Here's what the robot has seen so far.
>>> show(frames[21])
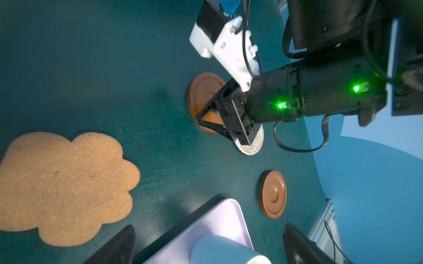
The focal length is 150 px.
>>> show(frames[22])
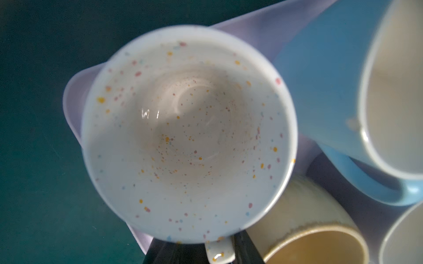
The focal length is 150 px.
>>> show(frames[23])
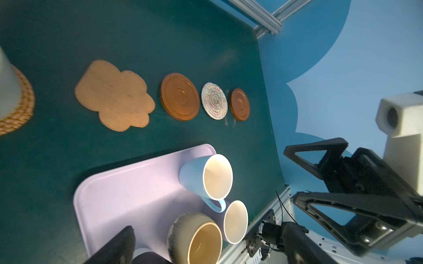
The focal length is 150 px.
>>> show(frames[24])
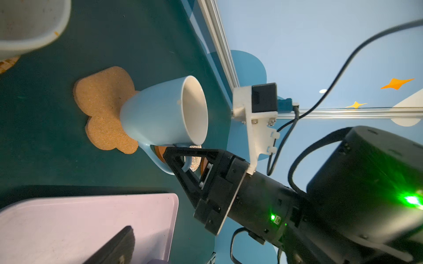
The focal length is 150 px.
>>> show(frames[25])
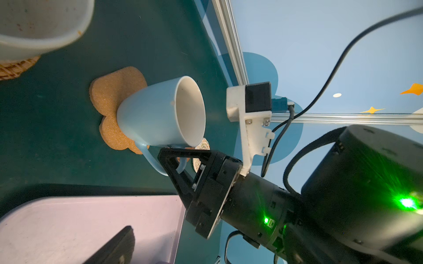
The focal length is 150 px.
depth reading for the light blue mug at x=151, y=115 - 6 inches
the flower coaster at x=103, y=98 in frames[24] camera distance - 8 inches
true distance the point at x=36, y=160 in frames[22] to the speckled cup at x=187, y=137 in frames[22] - 6 inches
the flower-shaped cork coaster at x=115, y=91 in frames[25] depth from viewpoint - 8 inches
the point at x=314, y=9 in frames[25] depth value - 13 inches
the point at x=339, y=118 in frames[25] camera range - 26 inches
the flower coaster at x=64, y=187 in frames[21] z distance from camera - 6 inches
